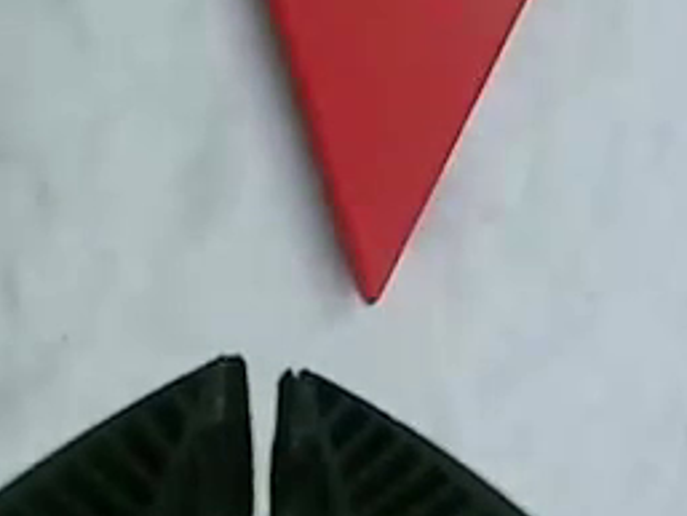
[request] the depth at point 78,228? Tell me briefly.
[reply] 20.2 centimeters from the camera.
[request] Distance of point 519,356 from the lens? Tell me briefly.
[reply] The depth is 22.0 centimeters.
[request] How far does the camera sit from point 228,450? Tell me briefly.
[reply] Roughly 12.0 centimeters.
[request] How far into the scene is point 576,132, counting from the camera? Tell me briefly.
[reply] That's 22.0 centimeters.
